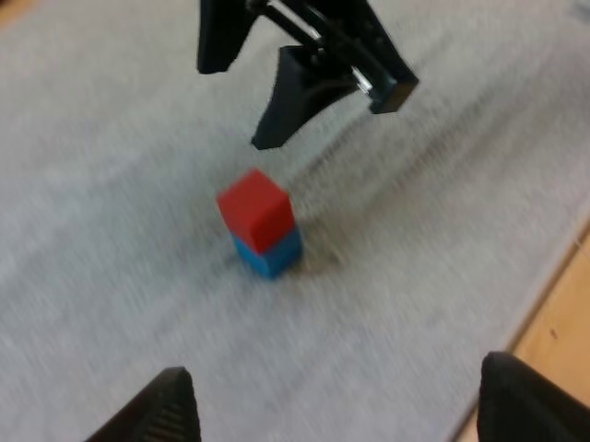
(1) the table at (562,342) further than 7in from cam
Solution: yes
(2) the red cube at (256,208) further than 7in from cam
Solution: yes
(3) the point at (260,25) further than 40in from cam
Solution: no
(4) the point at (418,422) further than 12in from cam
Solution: yes
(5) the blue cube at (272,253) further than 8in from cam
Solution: yes
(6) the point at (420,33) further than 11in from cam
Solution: yes
